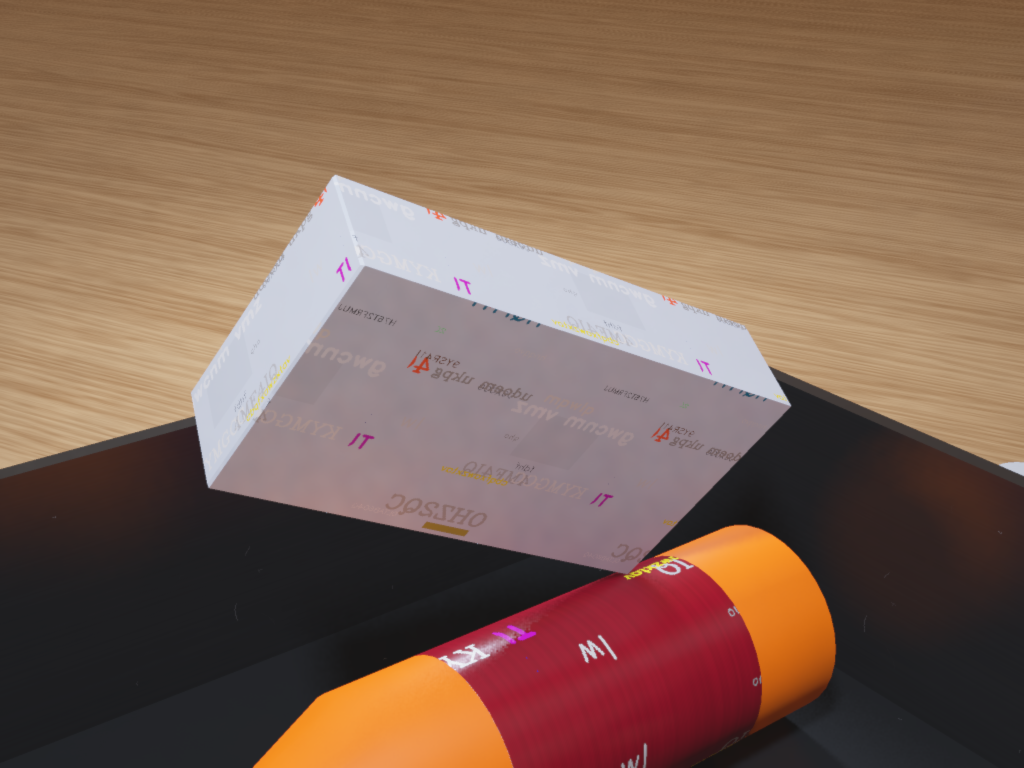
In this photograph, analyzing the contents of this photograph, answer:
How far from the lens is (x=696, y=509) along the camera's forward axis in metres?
0.64

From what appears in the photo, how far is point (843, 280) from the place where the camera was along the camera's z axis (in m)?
1.05

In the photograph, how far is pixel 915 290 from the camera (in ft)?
3.38

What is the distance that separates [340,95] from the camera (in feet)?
5.33

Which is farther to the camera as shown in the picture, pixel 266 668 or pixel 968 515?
pixel 266 668

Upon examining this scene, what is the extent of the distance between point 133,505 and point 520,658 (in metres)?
0.17

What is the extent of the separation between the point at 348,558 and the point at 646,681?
0.17m

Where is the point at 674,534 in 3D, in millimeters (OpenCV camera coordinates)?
(77, 71, 660)

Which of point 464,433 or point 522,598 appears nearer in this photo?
point 464,433

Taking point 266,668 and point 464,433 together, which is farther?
point 266,668

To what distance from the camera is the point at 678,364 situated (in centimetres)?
44.7

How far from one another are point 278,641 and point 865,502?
252 mm

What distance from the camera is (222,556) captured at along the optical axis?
22.22 inches

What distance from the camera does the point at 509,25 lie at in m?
2.07

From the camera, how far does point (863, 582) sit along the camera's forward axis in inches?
22.38

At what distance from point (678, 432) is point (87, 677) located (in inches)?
9.98

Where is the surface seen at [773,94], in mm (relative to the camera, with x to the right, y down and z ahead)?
(308, -341, 1646)
